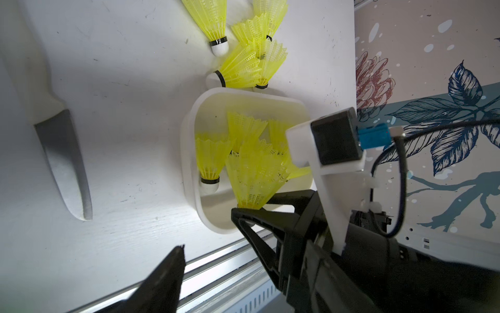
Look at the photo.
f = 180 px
- The white-handled knife at (49, 116) - up or down from the gripper axis in the wrist image?
- Up, in the image.
- Distance the end effector must still advance to draw level with the shuttlecock at (207, 11)?
- The shuttlecock at (207, 11): 0.213m.
- How should I move — left/right, up/down — so the gripper aims at the shuttlecock at (207, 11)?
- It needs 0.051m to the left and 0.138m up.
- How far does the white-handled knife at (49, 116) sit to either side of the jaws?
- 0.180m to the left, more or less.
- In this picture, how far from the camera is the white-handled knife at (49, 116)?
- 0.158m from the camera.
